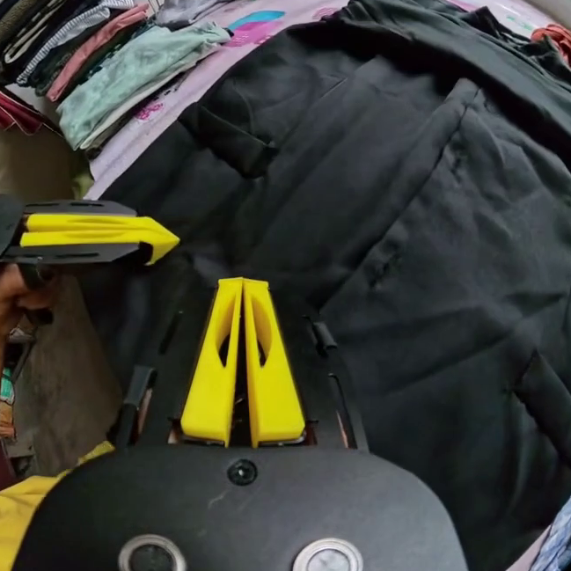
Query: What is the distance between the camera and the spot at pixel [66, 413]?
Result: Depth: 1.195 metres.
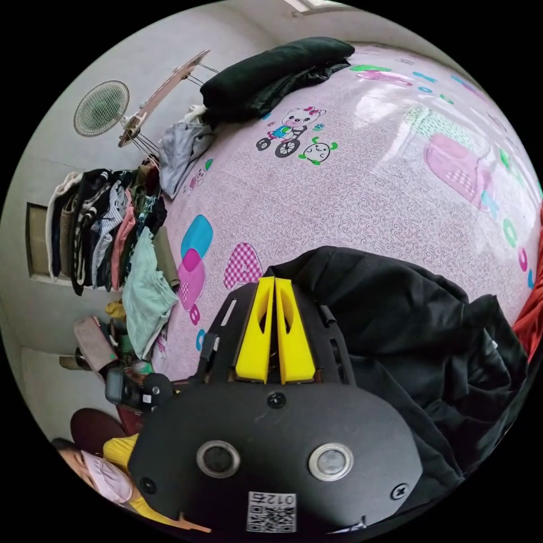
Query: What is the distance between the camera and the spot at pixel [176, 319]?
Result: Depth: 0.380 metres.
